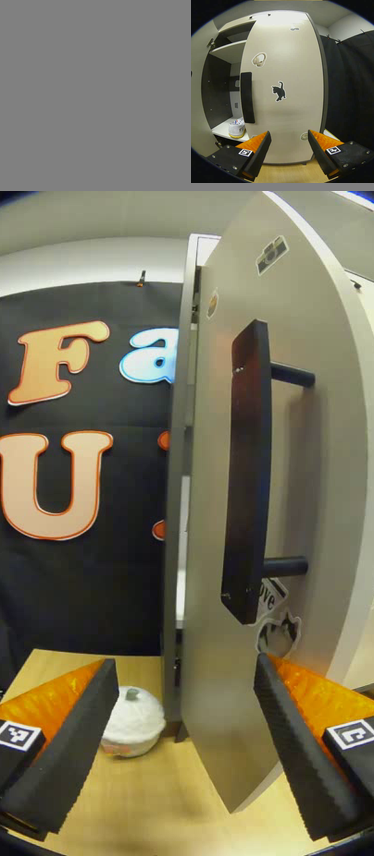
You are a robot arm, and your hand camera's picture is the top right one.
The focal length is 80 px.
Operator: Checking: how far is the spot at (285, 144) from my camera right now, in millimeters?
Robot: 229mm or so.
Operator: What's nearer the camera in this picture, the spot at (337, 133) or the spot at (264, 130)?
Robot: Pretty sure it's the spot at (264, 130).
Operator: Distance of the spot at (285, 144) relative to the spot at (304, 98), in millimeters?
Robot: About 198mm.
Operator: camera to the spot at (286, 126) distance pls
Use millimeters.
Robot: The spot at (286, 126) sits about 226mm away.
